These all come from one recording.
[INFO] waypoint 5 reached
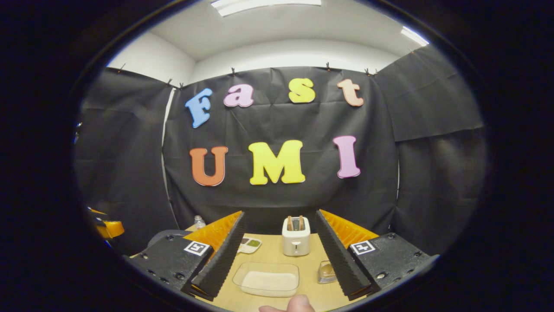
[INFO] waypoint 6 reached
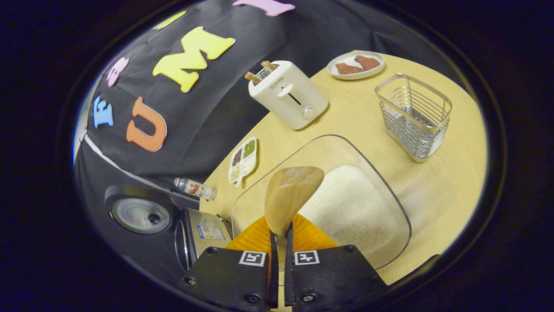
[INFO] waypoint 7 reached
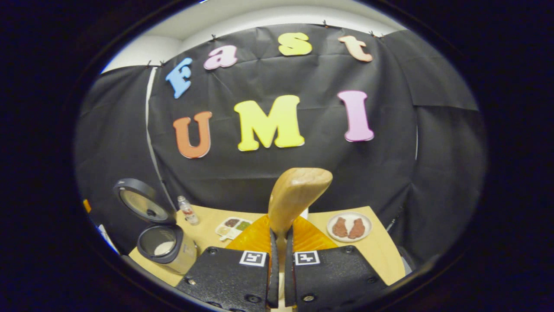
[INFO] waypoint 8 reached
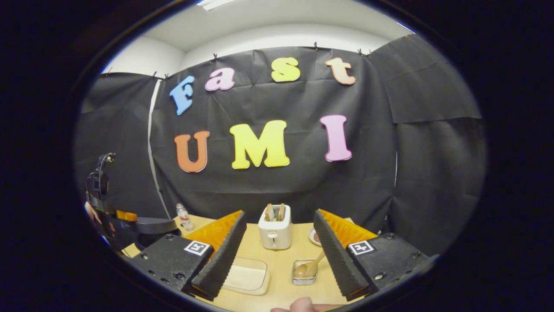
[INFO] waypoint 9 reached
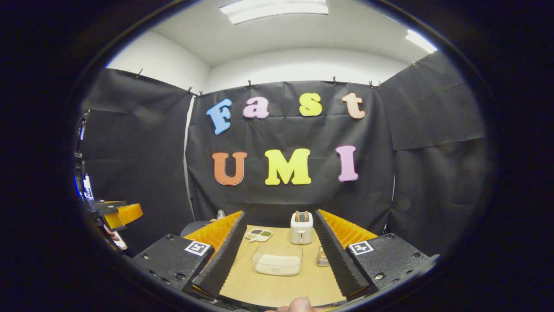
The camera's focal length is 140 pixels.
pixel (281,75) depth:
154.2 cm
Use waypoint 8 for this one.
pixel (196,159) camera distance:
83.0 cm
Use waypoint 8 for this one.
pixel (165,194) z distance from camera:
82.9 cm
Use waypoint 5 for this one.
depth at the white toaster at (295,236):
50.3 cm
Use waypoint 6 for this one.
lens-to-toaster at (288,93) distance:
25.1 cm
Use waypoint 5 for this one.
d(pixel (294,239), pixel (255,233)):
44.9 cm
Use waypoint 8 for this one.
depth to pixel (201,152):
82.9 cm
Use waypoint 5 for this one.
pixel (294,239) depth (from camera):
49.2 cm
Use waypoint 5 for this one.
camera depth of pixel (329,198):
82.5 cm
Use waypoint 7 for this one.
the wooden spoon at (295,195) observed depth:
8.4 cm
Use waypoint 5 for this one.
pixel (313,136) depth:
90.0 cm
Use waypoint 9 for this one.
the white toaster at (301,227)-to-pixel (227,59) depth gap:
103.6 cm
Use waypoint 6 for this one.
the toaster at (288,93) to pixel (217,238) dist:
38.3 cm
